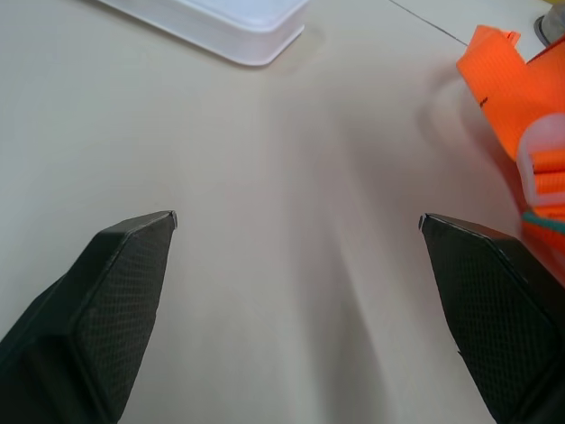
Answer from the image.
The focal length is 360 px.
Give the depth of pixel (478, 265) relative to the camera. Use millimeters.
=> 73 millimeters
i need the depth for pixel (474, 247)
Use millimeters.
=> 75 millimeters
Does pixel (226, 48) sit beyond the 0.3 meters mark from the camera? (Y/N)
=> N
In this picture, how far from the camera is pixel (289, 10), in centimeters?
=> 19.5 centimeters
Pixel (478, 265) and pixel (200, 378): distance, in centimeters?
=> 8.4 centimeters
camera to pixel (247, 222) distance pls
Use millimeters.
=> 145 millimeters
